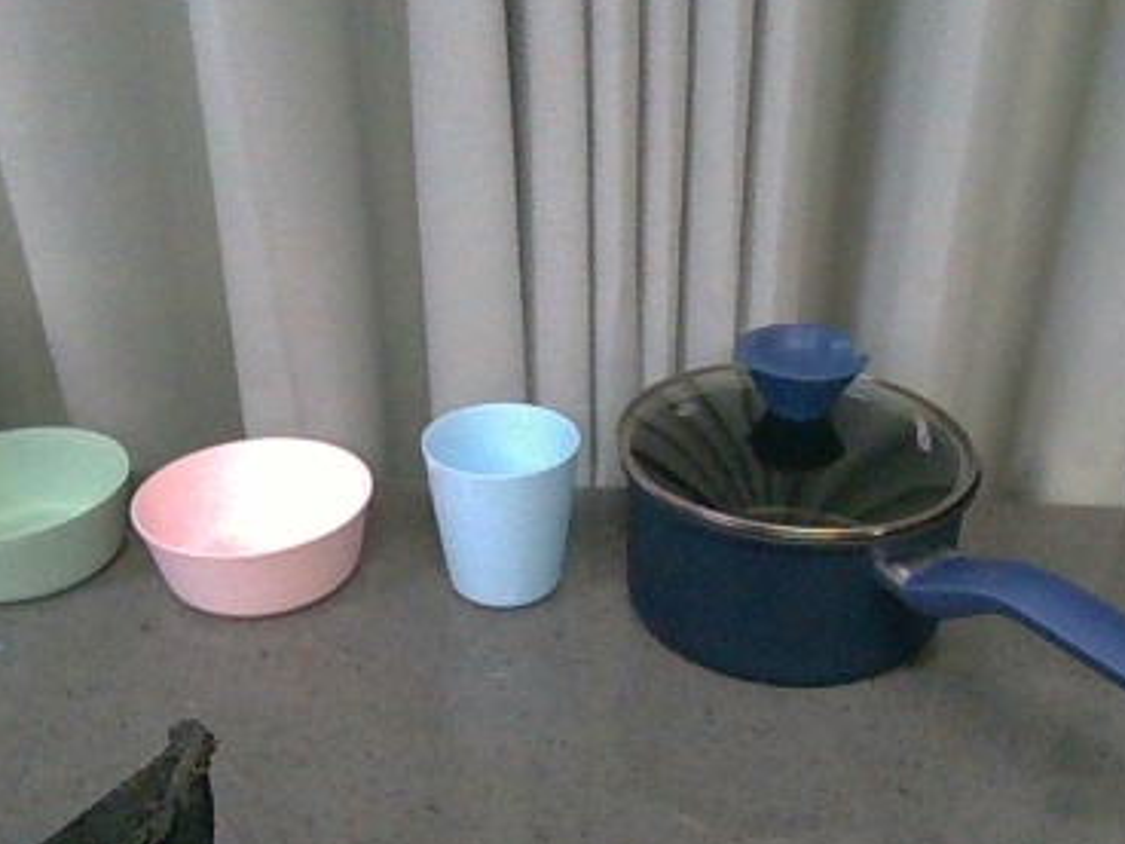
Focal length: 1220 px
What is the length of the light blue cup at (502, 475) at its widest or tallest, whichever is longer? 10.5 cm
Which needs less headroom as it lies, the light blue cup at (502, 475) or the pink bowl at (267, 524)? the pink bowl
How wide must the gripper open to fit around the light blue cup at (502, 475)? 6.4 cm
